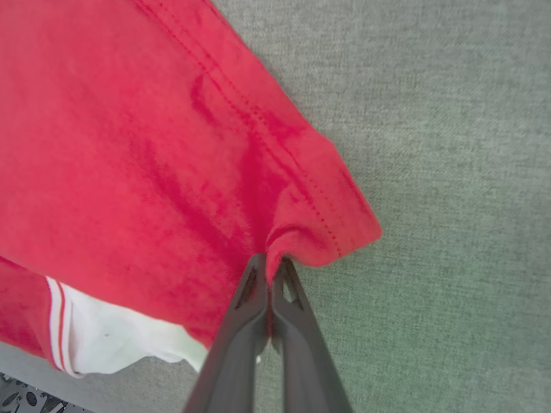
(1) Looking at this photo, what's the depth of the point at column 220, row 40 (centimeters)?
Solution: 11.7 cm
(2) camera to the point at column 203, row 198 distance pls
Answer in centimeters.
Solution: 11.0 cm
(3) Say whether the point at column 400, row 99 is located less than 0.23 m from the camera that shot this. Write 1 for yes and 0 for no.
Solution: 1
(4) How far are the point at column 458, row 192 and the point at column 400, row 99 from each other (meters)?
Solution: 0.038 m
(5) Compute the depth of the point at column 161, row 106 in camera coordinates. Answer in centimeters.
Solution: 11.7 cm
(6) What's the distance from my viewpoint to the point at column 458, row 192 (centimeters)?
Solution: 10.8 cm
